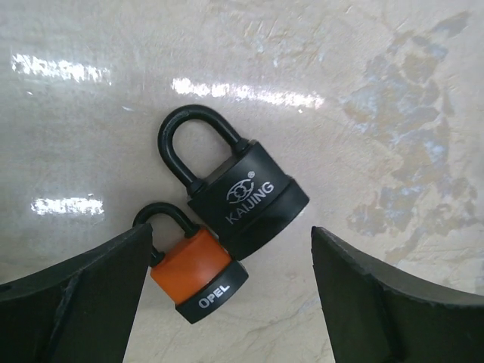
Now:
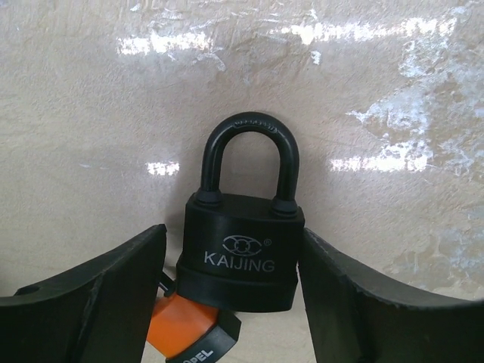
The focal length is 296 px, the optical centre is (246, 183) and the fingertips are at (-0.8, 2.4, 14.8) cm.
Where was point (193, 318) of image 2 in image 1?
[211, 256]
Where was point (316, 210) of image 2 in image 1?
[308, 168]
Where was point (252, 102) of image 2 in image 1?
[277, 79]
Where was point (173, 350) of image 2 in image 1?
[186, 293]
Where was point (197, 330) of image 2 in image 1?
[215, 268]
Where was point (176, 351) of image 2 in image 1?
[190, 293]
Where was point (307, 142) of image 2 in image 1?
[308, 114]
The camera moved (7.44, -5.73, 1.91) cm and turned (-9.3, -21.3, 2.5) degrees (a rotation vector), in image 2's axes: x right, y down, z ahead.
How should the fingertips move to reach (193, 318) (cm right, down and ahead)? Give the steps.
In image 1: (211, 256)
Lens distortion: small
With the camera's turn undone = (211, 256) rotated by (9.3, 21.3, -2.5) degrees = (325, 206)
Parallax in x = 325 - 193 = 132 px
Pixels from centre = 325 - 246 = 79 px
Depth = (focal length * move right - pixels from centre * move ahead) / parallax = (296 * 7.44 - 79 * 1.91) / 132 = (2202.24 - 150.89) / 132 = 2051.35 / 132 = 15.5 cm
Right of the camera = (x - centre x) * depth / focal length = (193 - 246) * 15.5 / 296 = -2.8 cm
Down from the camera = (y - centre y) * depth / focal length = (318 - 183) * 15.5 / 296 = 7.1 cm
Offset = (right, down, depth) - fingertips = (-2.8, 7.1, 15.5) - (-0.8, 2.4, 14.8) = (-2.0, 4.7, 0.7) cm
Between the fingers? no
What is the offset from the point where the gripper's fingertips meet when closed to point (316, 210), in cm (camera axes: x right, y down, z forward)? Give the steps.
In image 1: (308, 168)
Lens distortion: small
With the camera's turn undone = (308, 168) rotated by (9.3, 21.3, -2.5) degrees = (441, 106)
Parallax in x = 441 - 316 = 125 px
Pixels from centre = 441 - 246 = 195 px
Depth = (focal length * move right - pixels from centre * move ahead) / parallax = (296 * 7.44 - 195 * 1.91) / 125 = (2202.24 - 372.45) / 125 = 1829.79 / 125 = 14.6 cm
Right of the camera = (x - centre x) * depth / focal length = (316 - 246) * 14.6 / 296 = 3.5 cm
Down from the camera = (y - centre y) * depth / focal length = (210 - 183) * 14.6 / 296 = 1.3 cm
Offset = (right, down, depth) - fingertips = (3.5, 1.3, 14.6) - (-0.8, 2.4, 14.8) = (4.3, -1.1, -0.2) cm
Between the fingers? maybe
